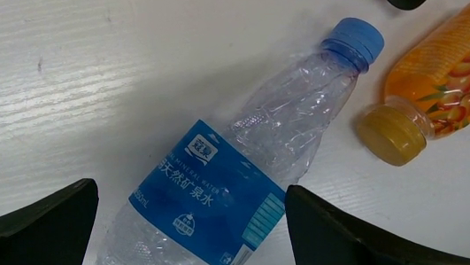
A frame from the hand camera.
Which object has the larger distance to the gripper's fingertips, the orange bottle located at (436,86) or the white-blue cap located at (356,33)? Answer: the orange bottle
Relative to the photo, should the blue-labelled bottle located at (202,212) be pushed down or up so it arrives at the orange bottle located at (436,86)? Answer: up
Taking the blue-labelled bottle located at (202,212) as the fixed target, in which direction, right or left, must the white-blue cap located at (356,33) travel within the frame? Answer: left
